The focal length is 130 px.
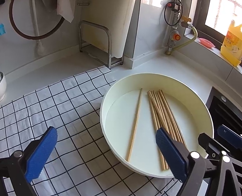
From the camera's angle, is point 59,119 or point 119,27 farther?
point 119,27

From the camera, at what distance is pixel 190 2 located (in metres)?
0.42

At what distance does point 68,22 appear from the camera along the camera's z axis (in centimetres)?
43.8

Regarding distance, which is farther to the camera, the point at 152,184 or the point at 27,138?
the point at 27,138

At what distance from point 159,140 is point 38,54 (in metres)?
0.54

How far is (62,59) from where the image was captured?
0.52 m

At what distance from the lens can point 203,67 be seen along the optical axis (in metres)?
0.56

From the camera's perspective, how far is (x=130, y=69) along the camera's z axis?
50.8 centimetres

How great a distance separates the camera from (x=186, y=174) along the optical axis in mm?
59

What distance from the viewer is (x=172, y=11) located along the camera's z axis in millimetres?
478

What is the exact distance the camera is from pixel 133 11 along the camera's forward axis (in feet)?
1.18

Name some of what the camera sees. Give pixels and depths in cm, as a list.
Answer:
- checked cloth (24, 119): 28.7 cm

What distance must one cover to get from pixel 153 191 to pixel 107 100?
0.792 ft

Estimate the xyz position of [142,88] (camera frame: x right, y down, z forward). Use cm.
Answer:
(6.5, -3.1, 38.7)

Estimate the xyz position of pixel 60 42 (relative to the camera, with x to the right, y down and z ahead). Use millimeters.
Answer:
(-263, -246, 478)

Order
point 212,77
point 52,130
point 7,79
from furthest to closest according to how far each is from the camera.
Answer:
point 212,77 → point 7,79 → point 52,130

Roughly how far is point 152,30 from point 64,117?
474mm

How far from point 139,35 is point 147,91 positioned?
22.2 centimetres
